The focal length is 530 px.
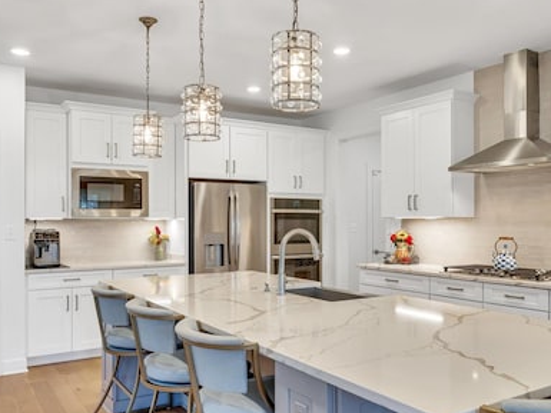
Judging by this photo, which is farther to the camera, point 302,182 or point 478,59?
point 302,182

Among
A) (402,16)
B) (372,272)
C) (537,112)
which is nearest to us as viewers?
(402,16)

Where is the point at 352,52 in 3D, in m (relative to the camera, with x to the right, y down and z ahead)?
(0.62, -1.23, 4.21)

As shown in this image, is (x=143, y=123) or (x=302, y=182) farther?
(x=302, y=182)

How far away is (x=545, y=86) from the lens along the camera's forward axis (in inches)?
161

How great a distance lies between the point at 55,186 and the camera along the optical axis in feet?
16.6

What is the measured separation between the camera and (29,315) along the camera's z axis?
185 inches

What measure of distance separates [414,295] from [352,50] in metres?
2.08

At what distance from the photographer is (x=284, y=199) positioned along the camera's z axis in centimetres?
610

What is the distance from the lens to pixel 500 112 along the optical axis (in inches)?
175

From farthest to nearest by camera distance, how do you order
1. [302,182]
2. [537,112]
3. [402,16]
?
[302,182] > [537,112] > [402,16]

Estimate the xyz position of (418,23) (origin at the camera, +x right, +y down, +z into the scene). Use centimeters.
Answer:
(98, -125, 359)

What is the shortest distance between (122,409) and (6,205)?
2165mm

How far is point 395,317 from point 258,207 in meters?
3.66

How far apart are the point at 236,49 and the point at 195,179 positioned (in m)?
1.79

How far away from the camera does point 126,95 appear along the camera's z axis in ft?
18.6

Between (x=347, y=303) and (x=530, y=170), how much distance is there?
2.41 meters

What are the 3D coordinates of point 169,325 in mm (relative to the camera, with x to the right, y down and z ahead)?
(-469, 530, 2365)

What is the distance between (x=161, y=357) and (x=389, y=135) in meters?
3.33

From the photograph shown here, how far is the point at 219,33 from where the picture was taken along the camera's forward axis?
3.83 m

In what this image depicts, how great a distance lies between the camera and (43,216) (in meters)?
4.98

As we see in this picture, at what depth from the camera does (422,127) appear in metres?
4.75

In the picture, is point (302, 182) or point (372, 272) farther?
point (302, 182)
